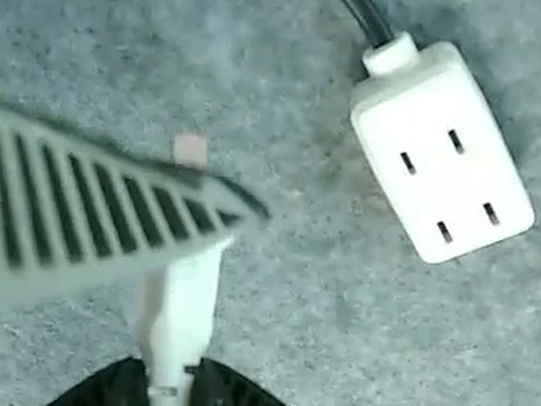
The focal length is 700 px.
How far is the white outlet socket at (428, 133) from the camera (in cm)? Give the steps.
Real size ≈ 5.5 cm
Edges: (389, 45), (478, 246)
Size in the image = √((478 − 389)² + (246 − 45)²) = 220 px
Depth = focal length × real size / size in the image = 700 × 5.5 / 220 = 17.5 cm
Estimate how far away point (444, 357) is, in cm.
21.9
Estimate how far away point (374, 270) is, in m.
0.205
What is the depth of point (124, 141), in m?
0.187
